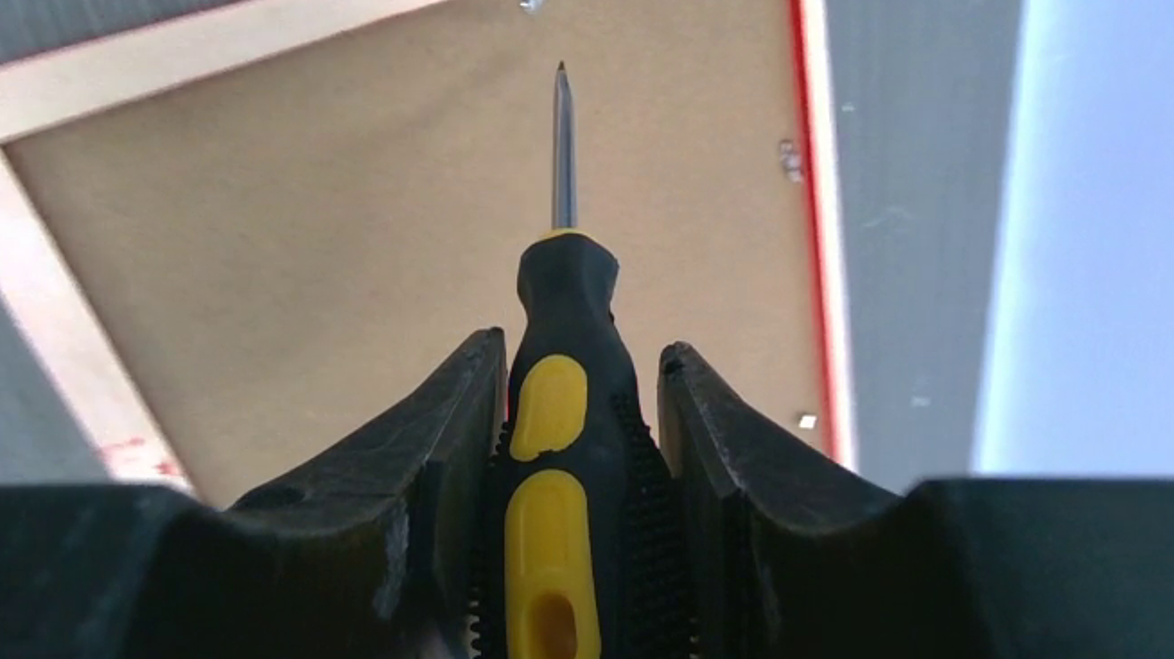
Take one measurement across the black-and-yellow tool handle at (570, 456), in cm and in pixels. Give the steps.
True size ~ 1.8 cm
Edges: (501, 452), (626, 460)
Size in the image = sqrt((626 - 501)**2 + (460 - 452)**2) = 125 px
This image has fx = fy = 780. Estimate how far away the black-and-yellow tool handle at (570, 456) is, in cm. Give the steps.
Distance from the camera = focal length * true size / size in the image = 780 * 1.8 / 125 = 11.2 cm
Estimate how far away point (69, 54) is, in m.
0.19
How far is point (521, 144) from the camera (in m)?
0.29
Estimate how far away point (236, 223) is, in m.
0.23
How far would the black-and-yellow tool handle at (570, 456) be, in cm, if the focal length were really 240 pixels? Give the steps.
Distance from the camera = focal length * true size / size in the image = 240 * 1.8 / 125 = 3.5 cm
